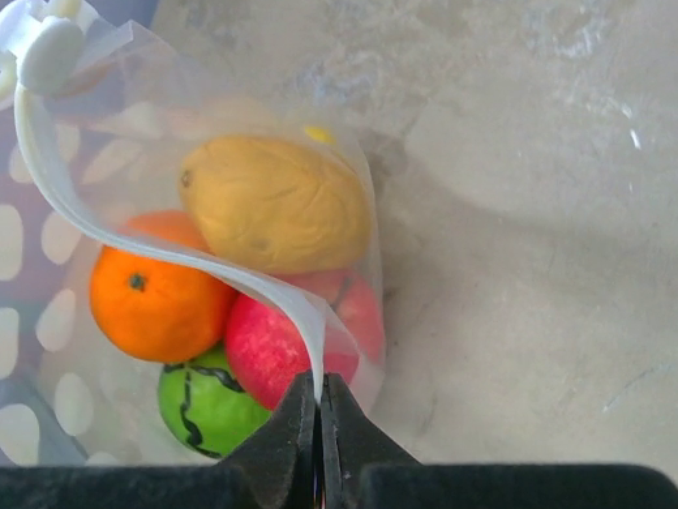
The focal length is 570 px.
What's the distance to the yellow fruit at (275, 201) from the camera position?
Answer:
22.5 centimetres
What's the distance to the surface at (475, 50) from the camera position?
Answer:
32.6 centimetres
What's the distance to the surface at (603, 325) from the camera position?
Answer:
26.8 centimetres
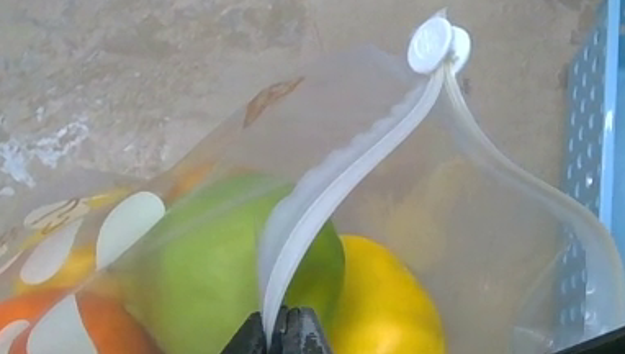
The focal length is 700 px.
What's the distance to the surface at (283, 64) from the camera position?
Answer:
40.1 centimetres
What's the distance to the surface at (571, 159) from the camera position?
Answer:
36.5 centimetres
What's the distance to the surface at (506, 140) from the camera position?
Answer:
38.9 centimetres
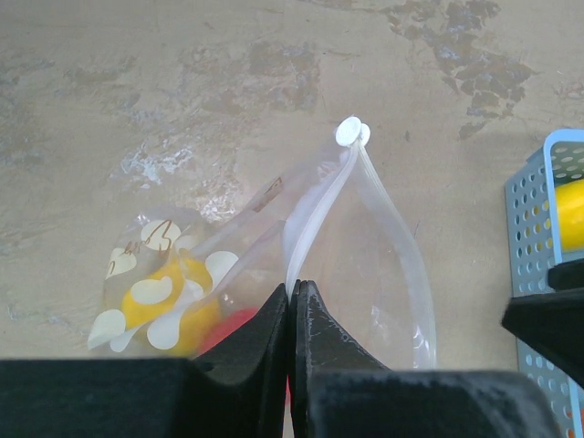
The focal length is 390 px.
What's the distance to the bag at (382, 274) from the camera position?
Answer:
34.9 centimetres
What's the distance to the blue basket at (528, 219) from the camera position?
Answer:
31.5 centimetres
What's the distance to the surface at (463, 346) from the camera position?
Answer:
33.3 centimetres
